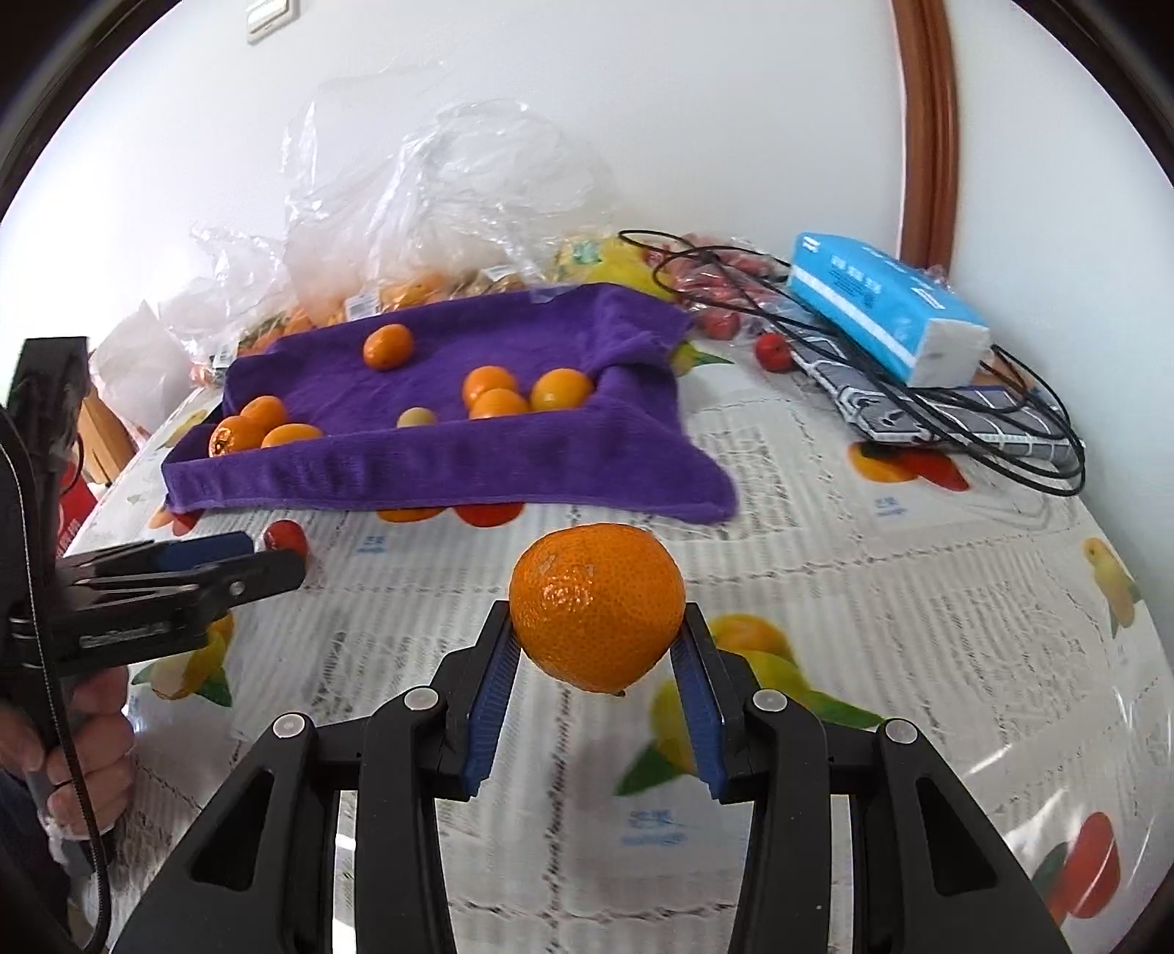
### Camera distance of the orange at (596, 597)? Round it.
Approximately 9 cm.

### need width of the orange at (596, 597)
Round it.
Approximately 4 cm.

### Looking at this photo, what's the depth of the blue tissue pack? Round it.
Approximately 22 cm.

